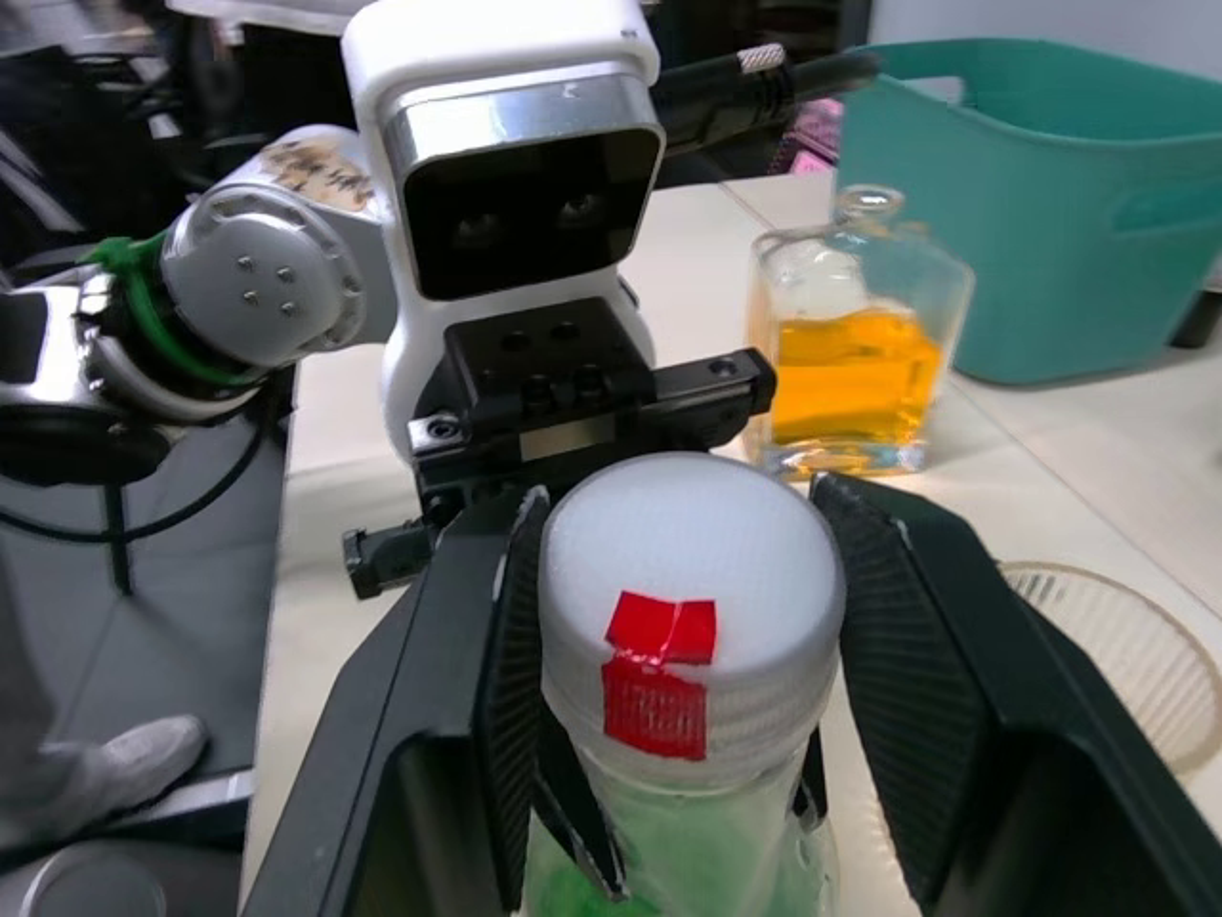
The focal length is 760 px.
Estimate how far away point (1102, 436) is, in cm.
41.6
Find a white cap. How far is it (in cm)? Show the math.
Pixel: (697, 530)
Edge pixels: (692, 453), (692, 782)
Size in the image = 782 - 453 = 329 px
Real size: about 4.2 cm
Depth = focal length * real size / size in the image = 760 * 4.2 / 329 = 9.7 cm
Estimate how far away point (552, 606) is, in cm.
8.5
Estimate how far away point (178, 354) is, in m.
0.249
